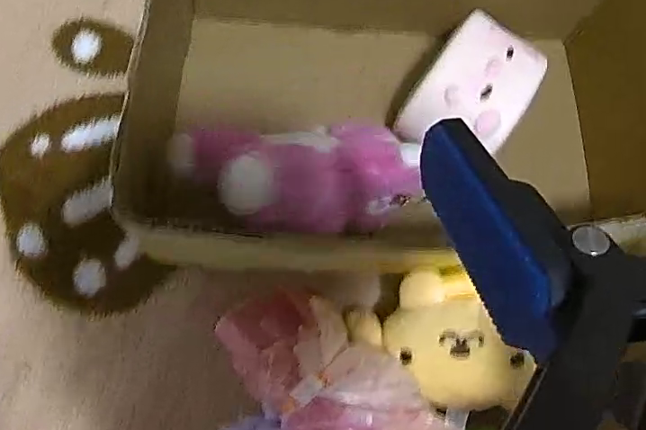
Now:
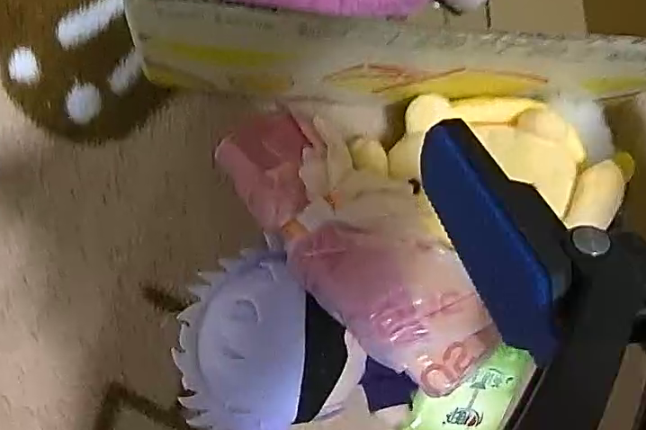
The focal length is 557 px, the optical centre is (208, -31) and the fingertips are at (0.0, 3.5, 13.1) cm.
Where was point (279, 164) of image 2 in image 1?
[275, 343]
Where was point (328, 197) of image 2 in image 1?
[321, 374]
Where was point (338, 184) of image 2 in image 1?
[331, 362]
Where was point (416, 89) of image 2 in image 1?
[410, 261]
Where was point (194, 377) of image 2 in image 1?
out of view
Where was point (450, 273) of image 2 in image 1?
out of view
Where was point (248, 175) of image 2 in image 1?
[245, 354]
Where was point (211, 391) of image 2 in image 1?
out of view
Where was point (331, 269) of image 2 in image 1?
out of view
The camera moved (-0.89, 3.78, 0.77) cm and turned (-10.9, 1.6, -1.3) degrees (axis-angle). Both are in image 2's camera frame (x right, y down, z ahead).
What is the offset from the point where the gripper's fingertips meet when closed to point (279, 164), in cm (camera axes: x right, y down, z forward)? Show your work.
In image 1: (275, 343)
Lens distortion: too large to triangulate
Depth by eye ≈ 20.3 cm
Right of the camera ≈ 2.7 cm
Down from the camera ≈ 7.5 cm
From the fingertips = (right, down, depth) - fingertips = (2.7, 7.5, 20.3) - (0.0, 3.5, 13.1) = (2.7, 4.0, 7.2) cm
Is that point where the fingertips would close? no
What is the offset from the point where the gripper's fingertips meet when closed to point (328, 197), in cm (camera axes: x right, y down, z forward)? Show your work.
In image 1: (321, 374)
Lens distortion: too large to triangulate
Depth by eye ≈ 19.0 cm
Right of the camera ≈ 4.5 cm
Down from the camera ≈ 8.4 cm
From the fingertips = (right, down, depth) - fingertips = (4.5, 8.4, 19.0) - (0.0, 3.5, 13.1) = (4.5, 4.9, 5.9) cm
Is that point where the fingertips would close? no
